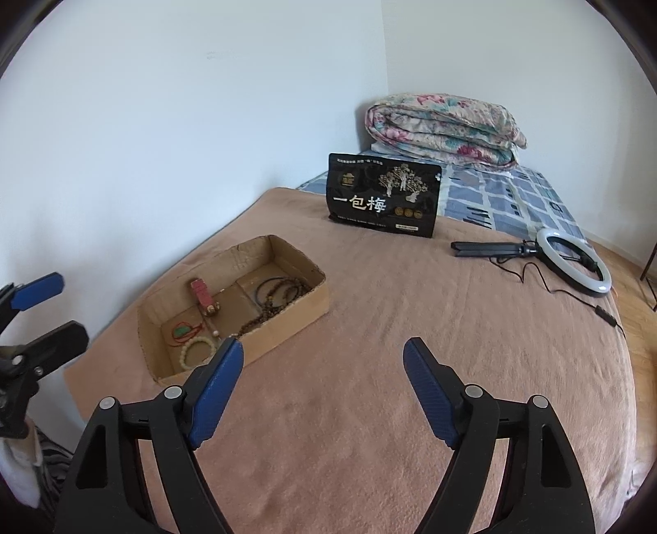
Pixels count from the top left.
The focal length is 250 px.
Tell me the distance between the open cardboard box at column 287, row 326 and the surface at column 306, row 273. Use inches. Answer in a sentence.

Measured in 3D, the distance from the open cardboard box at column 287, row 326 to the surface at column 306, row 273 is 3.7 in.

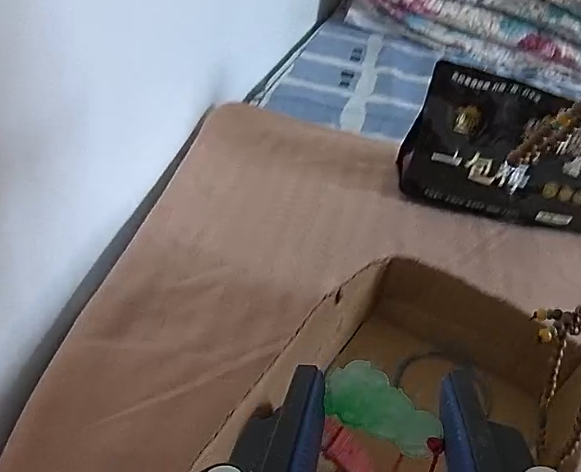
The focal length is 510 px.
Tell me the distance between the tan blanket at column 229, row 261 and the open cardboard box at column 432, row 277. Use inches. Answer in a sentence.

Measured in 3D, the distance from the tan blanket at column 229, row 261 to the open cardboard box at column 432, row 277 is 6.5 in.

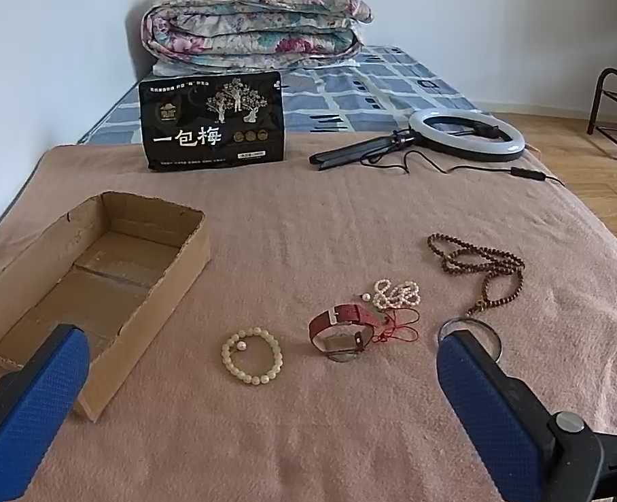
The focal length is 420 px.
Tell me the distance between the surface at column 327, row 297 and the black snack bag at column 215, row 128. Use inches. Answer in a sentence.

Measured in 3D, the distance from the surface at column 327, row 297 to the black snack bag at column 215, row 128 is 14.2 in.

